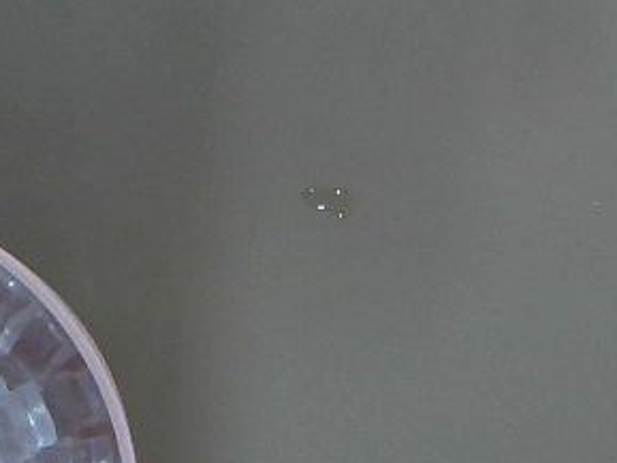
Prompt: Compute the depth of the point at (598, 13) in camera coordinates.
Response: 0.396 m

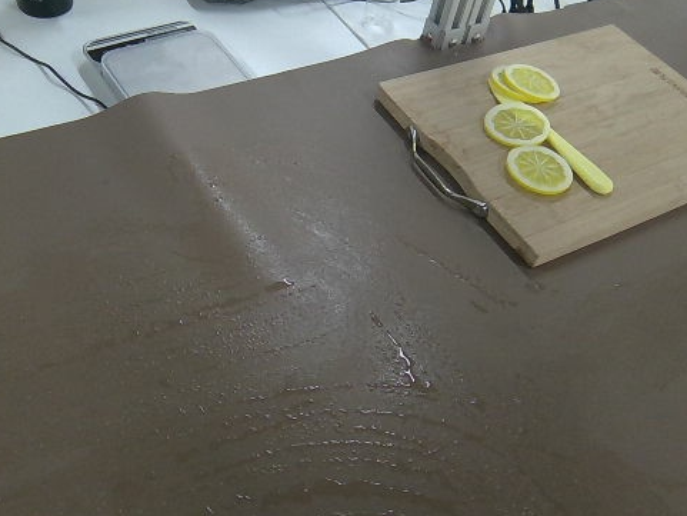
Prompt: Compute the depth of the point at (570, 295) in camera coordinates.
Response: 0.534 m

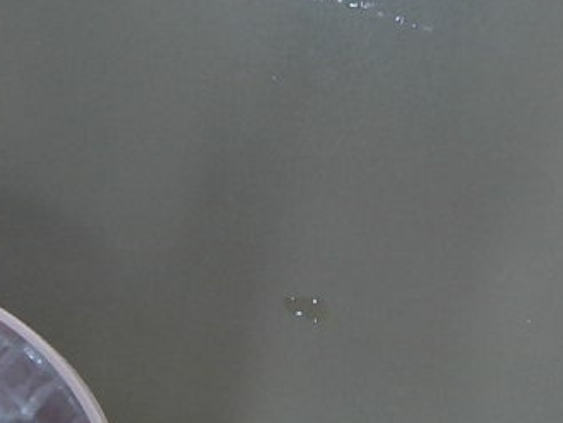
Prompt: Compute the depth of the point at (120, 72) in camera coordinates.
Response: 0.401 m

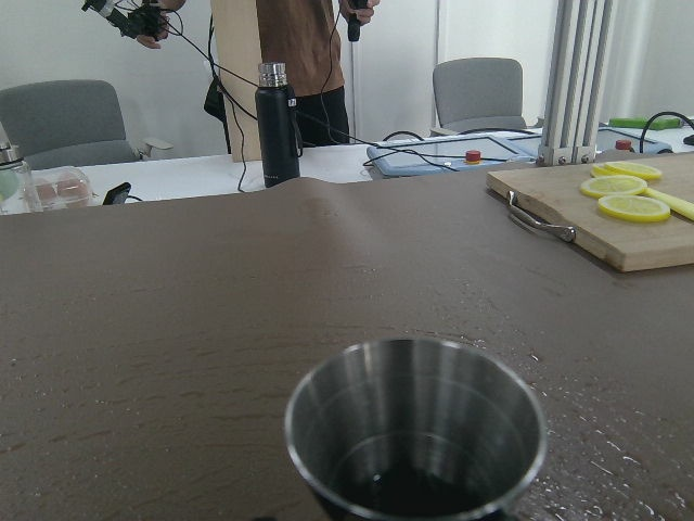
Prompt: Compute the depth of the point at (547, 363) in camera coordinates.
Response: 0.292 m

